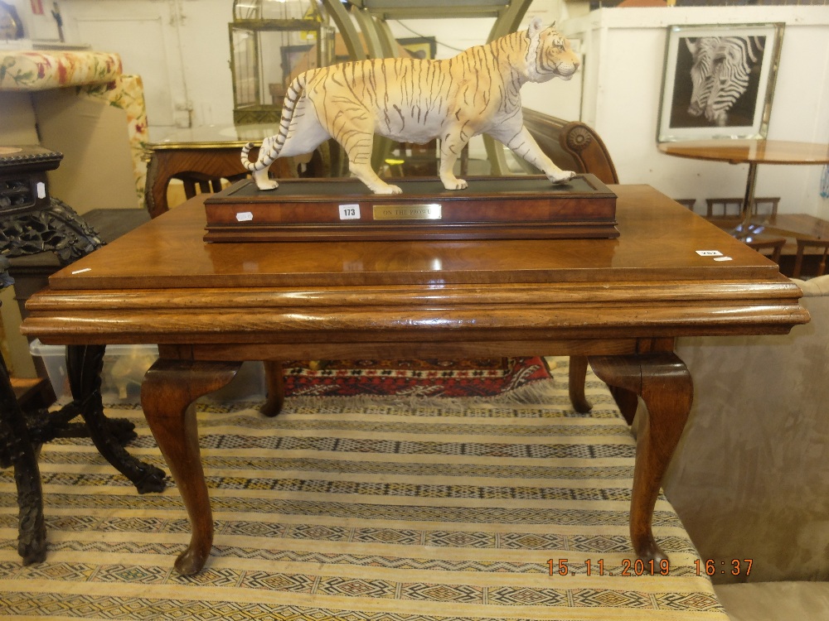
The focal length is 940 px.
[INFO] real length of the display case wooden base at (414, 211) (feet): 2
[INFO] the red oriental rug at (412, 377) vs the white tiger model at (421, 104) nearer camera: white tiger model
